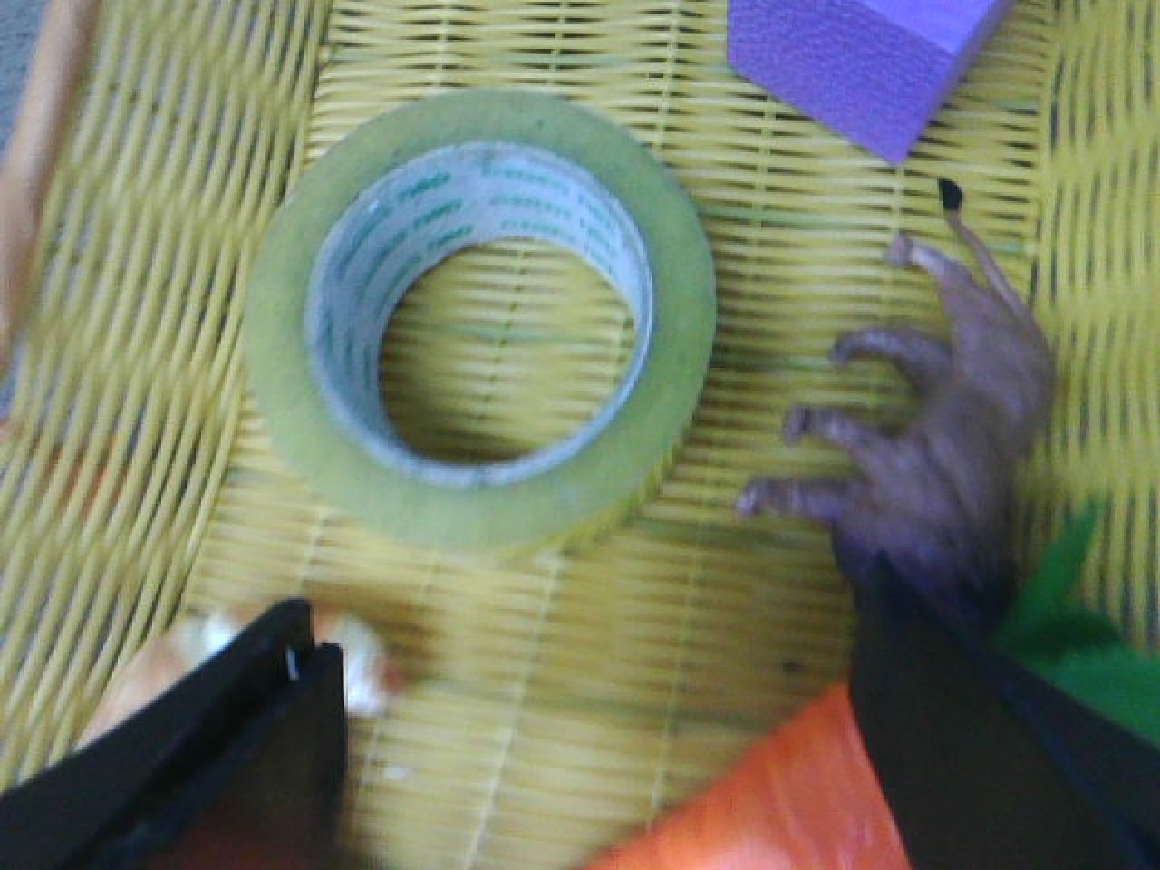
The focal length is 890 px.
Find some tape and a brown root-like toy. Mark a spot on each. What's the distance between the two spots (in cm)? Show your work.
Tape: pixel (687, 347), depth ~ 20.3 cm
Brown root-like toy: pixel (943, 435), depth ~ 21.4 cm
Gap in the image plane ~ 6.5 cm
Depth gap = 21.4 - 20.3 = 1.1 cm
Straight-line distance = sqrt(gap in the image plane**2 + depth gap**2) = sqrt(6.5**2 + 1.1**2) = 6.6 cm
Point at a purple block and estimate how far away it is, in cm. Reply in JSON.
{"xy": [863, 55], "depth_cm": 22.3}
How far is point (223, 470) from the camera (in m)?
0.25
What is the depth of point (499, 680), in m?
0.23
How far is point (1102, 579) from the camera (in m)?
0.20
